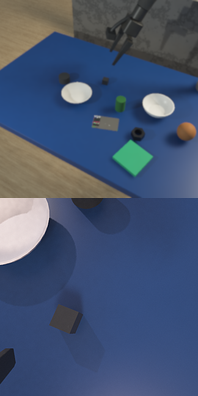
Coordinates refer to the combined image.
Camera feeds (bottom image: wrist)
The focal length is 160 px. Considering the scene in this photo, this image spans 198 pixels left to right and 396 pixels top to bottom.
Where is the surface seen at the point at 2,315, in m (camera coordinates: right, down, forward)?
(-0.109, 0.020, 0.188)

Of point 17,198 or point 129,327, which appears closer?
point 129,327

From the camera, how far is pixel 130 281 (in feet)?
0.59

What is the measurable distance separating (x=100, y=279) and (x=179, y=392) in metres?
0.14

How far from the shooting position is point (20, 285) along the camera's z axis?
0.634ft

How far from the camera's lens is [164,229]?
0.620 feet

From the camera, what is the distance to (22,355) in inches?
6.93

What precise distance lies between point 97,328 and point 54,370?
2.45 inches

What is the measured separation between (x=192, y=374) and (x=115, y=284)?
118 mm

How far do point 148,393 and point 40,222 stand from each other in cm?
22.4

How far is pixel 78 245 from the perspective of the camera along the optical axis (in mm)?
196

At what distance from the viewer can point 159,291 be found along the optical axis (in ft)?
0.57

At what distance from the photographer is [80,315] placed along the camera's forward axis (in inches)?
6.66

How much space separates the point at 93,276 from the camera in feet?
0.61

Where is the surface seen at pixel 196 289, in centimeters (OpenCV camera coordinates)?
(10.5, -0.8, 17.1)
